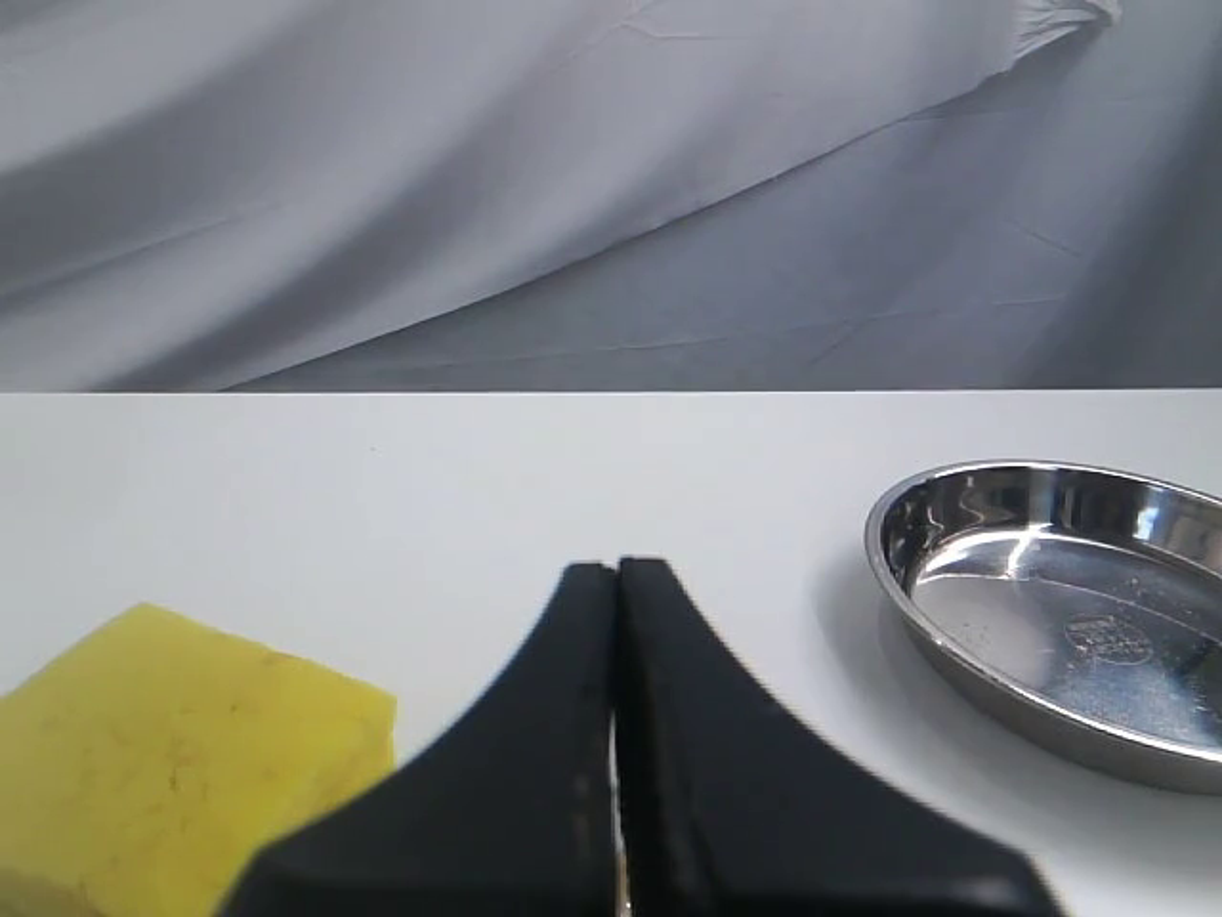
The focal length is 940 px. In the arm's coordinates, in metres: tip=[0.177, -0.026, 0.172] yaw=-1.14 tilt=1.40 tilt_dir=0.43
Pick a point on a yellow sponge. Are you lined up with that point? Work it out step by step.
Yellow sponge: at (161, 767)
Going straight down, the gripper lands: below the picture
Offset right in the picture ≈ -0.127 m
Offset up in the picture ≈ 0.104 m
Picture right, in the arm's axes = (cos(yaw), sin(yaw)) = (cos(-1.14), sin(-1.14)) = (0.418, -0.909)
Picture up, in the arm's axes = (-sin(yaw), cos(yaw)) = (0.909, 0.418)
Move = offset right × picture right + offset up × picture up = -0.127 × (0.418, -0.909) + 0.104 × (0.909, 0.418) = (0.041, 0.159) m
Goal = tip + move = (0.177, -0.026) + (0.041, 0.159) = (0.218, 0.133) m
Length of the move = √(0.041² + 0.159²) = 0.164 m
Lined up (within 0.02 m)? 0.164 ≥ 0.02, so no
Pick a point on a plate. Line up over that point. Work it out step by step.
Plate: at (1072, 610)
Going straight down, the gripper lands: below the picture
Offset right in the picture ≈ 0.226 m
Offset up in the picture ≈ 0.255 m
Picture right, in the arm's axes = (cos(yaw), sin(yaw)) = (cos(-1.14), sin(-1.14)) = (0.418, -0.909)
Picture up, in the arm's axes = (-sin(yaw), cos(yaw)) = (0.909, 0.418)
Move = offset right × picture right + offset up × picture up = 0.226 × (0.418, -0.909) + 0.255 × (0.909, 0.418) = (0.326, -0.099) m
Goal = tip + move = (0.177, -0.026) + (0.326, -0.099) = (0.503, -0.125) m
Length of the move = √(0.326² + (-0.099)²) = 0.341 m
Lined up already (within 0.02 m)? 0.341 ≥ 0.02, so no
